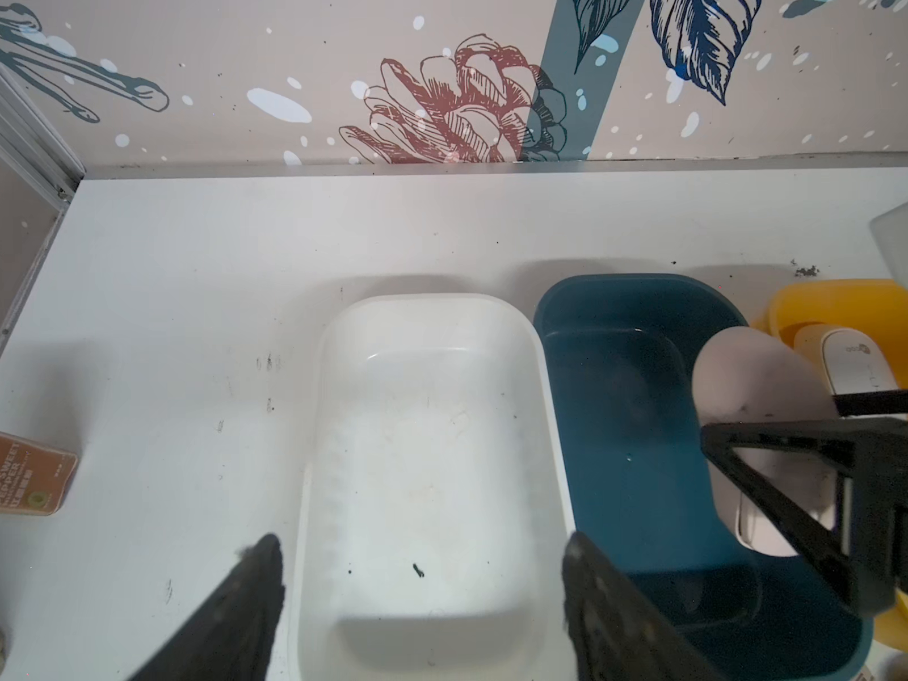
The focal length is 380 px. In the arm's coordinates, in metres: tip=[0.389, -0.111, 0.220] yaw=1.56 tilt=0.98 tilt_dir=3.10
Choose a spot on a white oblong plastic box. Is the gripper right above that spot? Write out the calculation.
White oblong plastic box: pixel (438, 512)
Where the gripper would land: (407, 558)
Error right in the image ≈ 0.024 m
Error up in the image ≈ 0.028 m
Image right, in the arm's axes = (cos(yaw), sin(yaw)) = (cos(1.56), sin(1.56)) = (0.011, 1.000)
Image up, in the arm's axes = (-sin(yaw), cos(yaw)) = (-1.000, 0.011)
Move = error right · image right + error up · image up = 0.024 · (0.011, 1.000) + 0.028 · (-1.000, 0.011) = (-0.028, 0.024) m
Target = tip + move = (0.389, -0.111) + (-0.028, 0.024) = (0.361, -0.087) m
Length of the move = √((-0.028)² + 0.024²) = 0.037 m
Lined up (within 0.02 m)? 0.037 ≥ 0.02, so no
